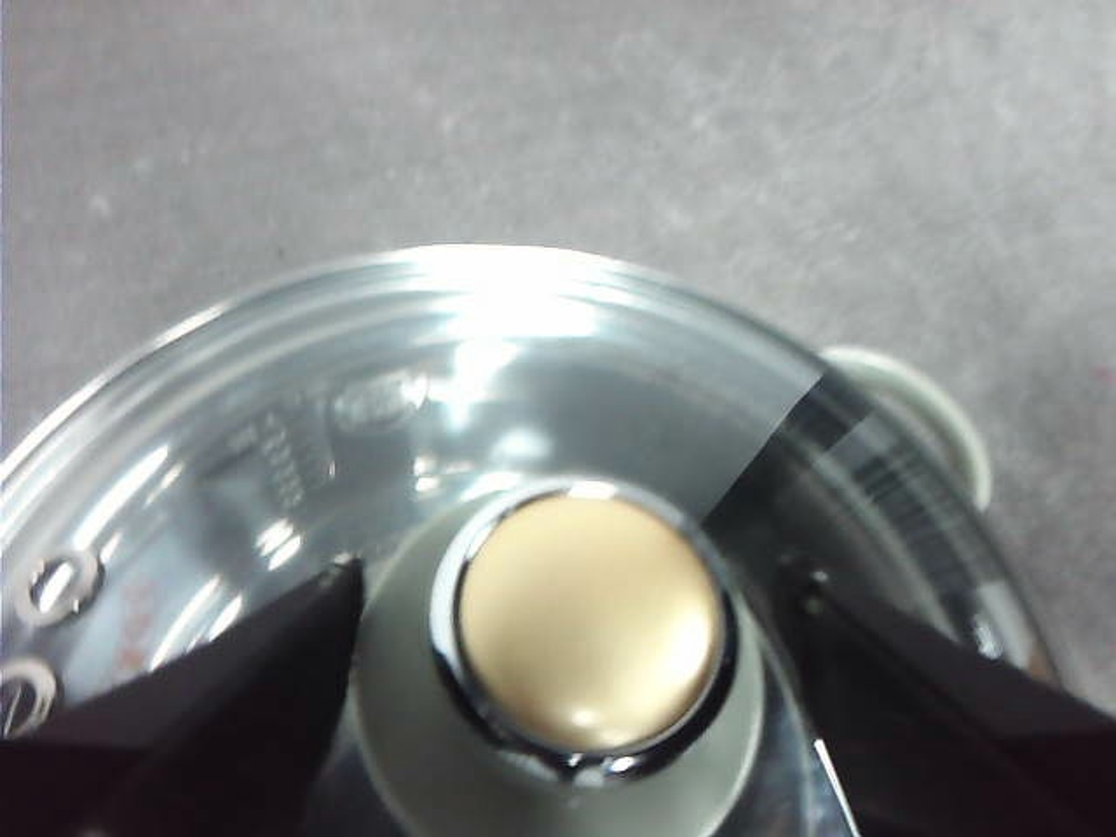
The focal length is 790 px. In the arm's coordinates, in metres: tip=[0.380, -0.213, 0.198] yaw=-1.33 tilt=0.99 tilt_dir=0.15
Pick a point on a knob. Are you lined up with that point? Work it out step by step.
Knob: at (592, 633)
Spot straight below the gripper: (570, 579)
Error right in the picture ≈ 0.001 m
Error up in the picture ≈ -0.015 m
Picture right, in the arm's axes = (cos(yaw), sin(yaw)) = (cos(-1.33), sin(-1.33)) = (0.238, -0.971)
Picture up, in the arm's axes = (-sin(yaw), cos(yaw)) = (0.971, 0.238)
Move = error right * picture right + error up * picture up = 0.001 * (0.238, -0.971) + (-0.015) * (0.971, 0.238) = (-0.014, -0.005) m
New position = tip + move = (0.380, -0.213) + (-0.014, -0.005) = (0.366, -0.218) m
Length of the move = sqrt((-0.014)^2 + (-0.005)^2) = 0.015 m
Lined up (within 0.02 m)? 0.015 < 0.02, so yes
